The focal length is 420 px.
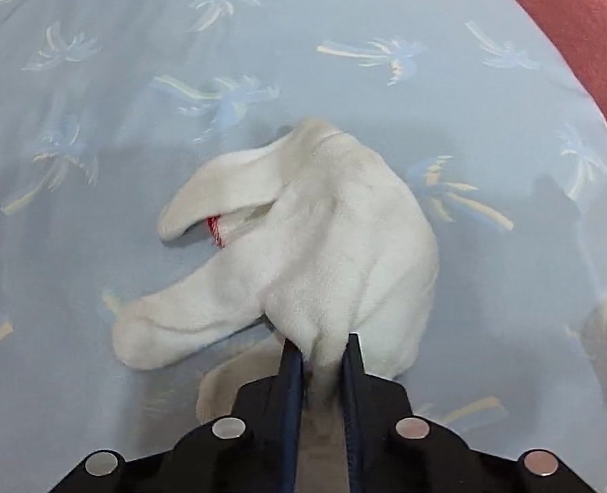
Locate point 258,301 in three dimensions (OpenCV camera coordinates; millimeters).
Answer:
(-13, 16, 123)

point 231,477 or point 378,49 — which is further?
point 378,49

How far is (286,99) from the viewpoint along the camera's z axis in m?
0.17

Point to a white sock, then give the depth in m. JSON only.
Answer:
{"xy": [316, 239], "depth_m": 0.119}

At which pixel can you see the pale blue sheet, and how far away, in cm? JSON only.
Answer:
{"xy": [43, 137], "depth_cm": 15.6}

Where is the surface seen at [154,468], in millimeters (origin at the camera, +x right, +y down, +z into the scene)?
(-31, 45, 73)

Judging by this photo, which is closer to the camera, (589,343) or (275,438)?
(275,438)

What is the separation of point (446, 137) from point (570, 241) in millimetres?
75

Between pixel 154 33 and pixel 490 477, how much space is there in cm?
22.7

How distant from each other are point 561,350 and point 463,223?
66 millimetres

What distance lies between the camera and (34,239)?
137 millimetres

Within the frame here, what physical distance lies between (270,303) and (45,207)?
0.331ft

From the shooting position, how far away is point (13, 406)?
112 mm

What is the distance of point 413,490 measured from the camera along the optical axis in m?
0.07

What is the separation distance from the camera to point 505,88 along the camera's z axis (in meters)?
0.20

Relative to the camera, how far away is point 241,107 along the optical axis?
0.17m

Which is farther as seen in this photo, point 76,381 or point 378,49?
point 378,49

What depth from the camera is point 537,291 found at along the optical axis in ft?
0.49

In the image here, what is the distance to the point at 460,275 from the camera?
0.15 m
